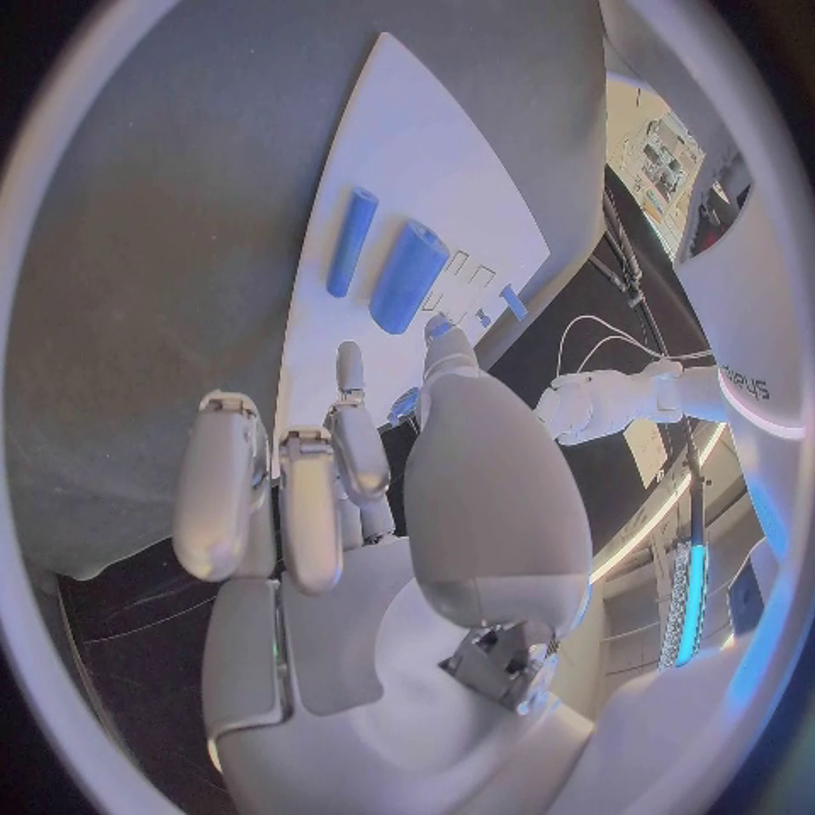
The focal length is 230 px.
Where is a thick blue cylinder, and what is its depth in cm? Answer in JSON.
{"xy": [416, 255], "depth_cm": 12.2}
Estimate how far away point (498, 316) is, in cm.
38.1
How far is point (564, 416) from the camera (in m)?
0.35
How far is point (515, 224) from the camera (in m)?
0.19
